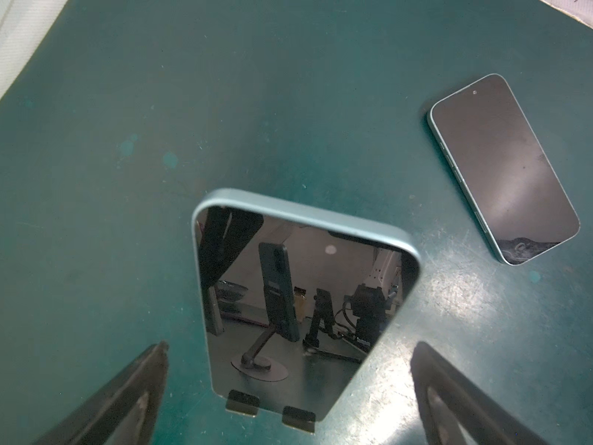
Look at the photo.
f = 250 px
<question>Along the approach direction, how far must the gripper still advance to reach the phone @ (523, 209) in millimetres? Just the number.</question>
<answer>133</answer>
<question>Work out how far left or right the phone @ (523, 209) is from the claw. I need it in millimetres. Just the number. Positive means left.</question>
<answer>-202</answer>
